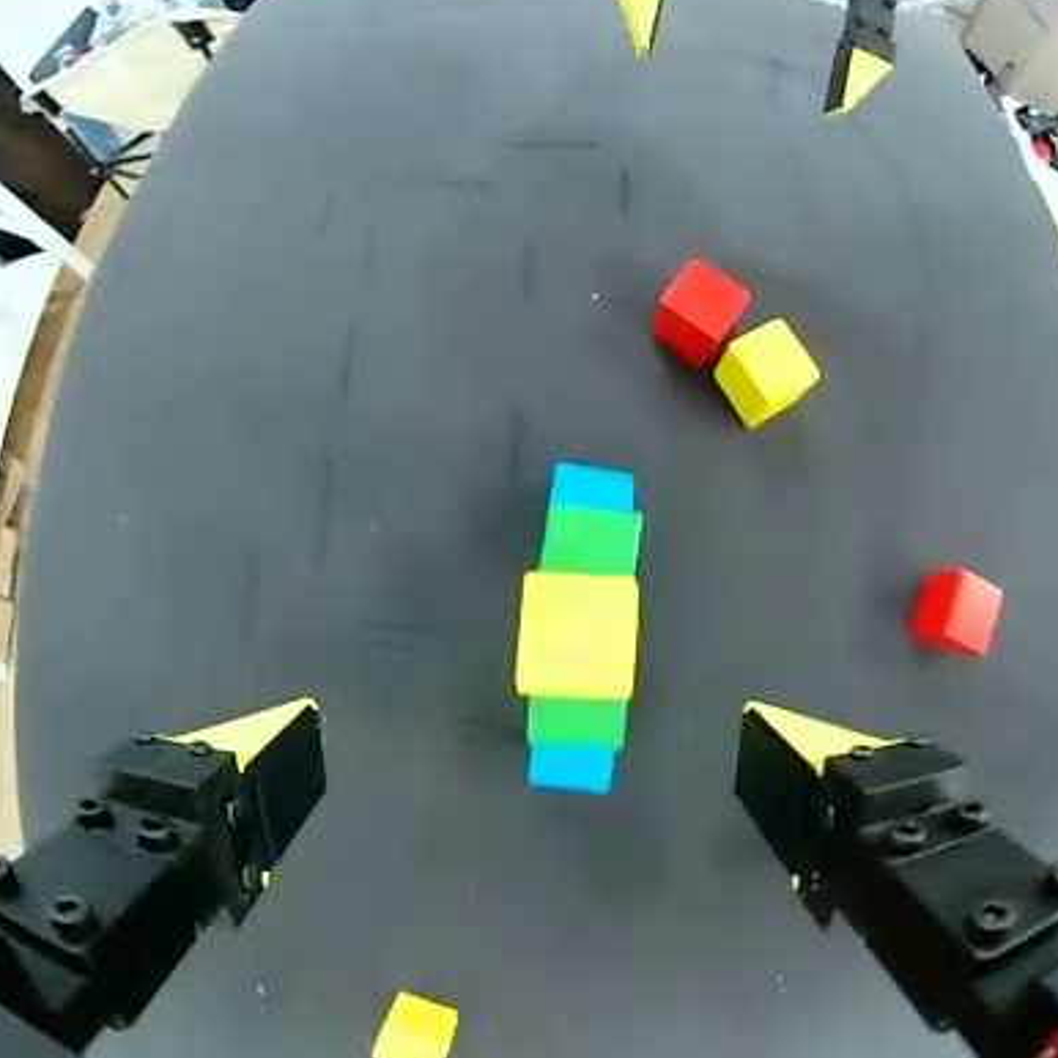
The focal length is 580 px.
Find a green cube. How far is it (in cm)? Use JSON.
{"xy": [590, 541], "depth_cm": 18.0}
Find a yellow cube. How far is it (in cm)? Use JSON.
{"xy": [766, 371], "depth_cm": 21.7}
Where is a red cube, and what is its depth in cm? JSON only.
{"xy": [700, 311], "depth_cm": 22.4}
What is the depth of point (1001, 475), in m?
0.232
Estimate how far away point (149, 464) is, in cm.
25.9
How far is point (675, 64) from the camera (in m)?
0.294
